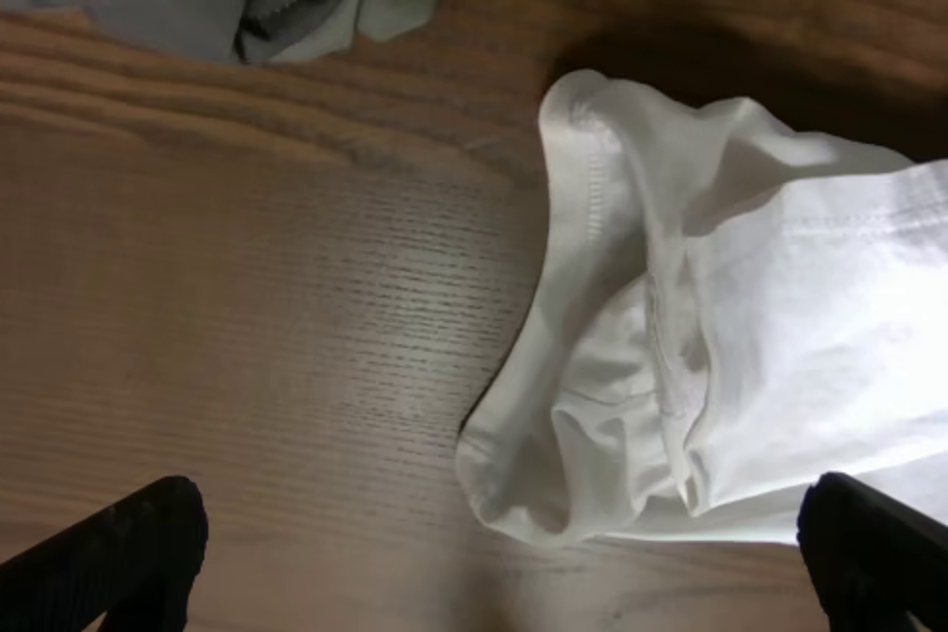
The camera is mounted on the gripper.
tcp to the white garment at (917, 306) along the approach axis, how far 120mm
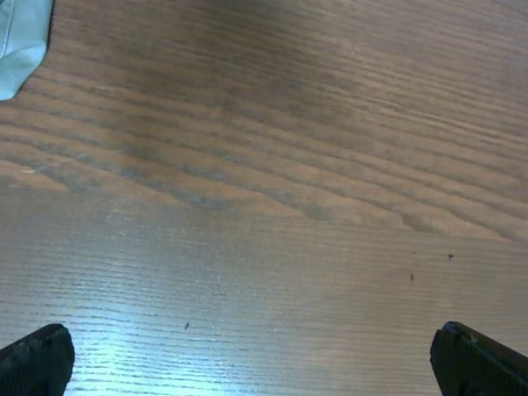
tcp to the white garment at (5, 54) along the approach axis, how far 164mm
